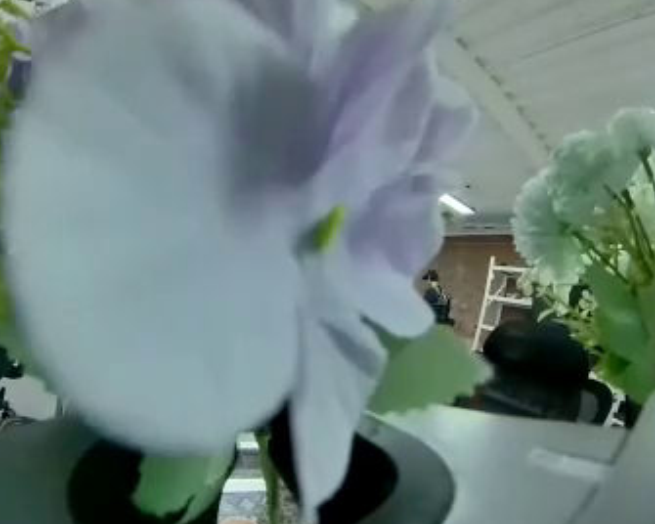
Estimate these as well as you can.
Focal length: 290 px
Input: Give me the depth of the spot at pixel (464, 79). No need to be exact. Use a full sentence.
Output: Relative to the camera, the spot at pixel (464, 79) sits at a depth of 76in.
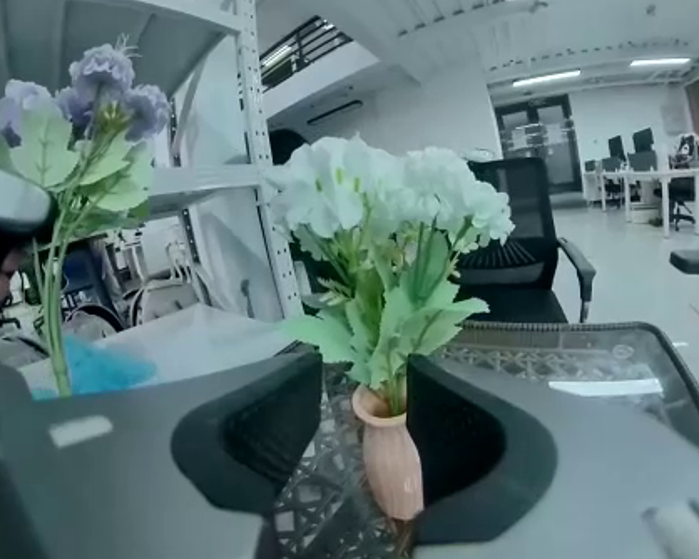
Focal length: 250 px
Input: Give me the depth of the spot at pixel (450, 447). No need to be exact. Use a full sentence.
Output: Relative to the camera, the spot at pixel (450, 447) sits at a depth of 3in.
